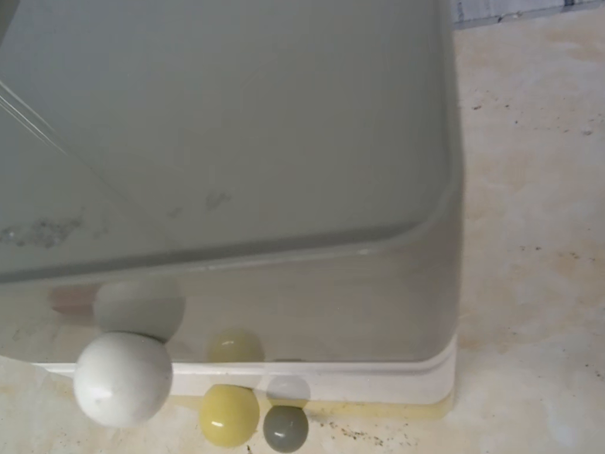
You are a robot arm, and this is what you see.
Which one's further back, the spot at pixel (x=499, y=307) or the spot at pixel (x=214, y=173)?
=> the spot at pixel (x=499, y=307)
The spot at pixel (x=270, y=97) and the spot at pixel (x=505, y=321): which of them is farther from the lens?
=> the spot at pixel (x=505, y=321)
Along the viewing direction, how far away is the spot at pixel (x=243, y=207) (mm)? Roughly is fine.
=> approx. 91 mm
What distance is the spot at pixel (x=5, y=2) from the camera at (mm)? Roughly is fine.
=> approx. 191 mm
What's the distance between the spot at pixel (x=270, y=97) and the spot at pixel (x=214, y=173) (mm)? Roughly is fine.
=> approx. 24 mm
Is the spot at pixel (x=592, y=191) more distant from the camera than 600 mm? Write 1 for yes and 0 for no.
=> 0
